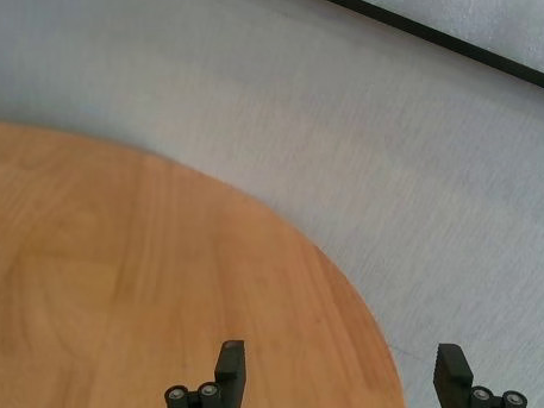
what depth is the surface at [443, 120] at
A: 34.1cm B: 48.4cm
B
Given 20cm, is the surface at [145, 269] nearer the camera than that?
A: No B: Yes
A
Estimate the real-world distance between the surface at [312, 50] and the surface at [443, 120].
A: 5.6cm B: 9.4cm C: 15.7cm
C
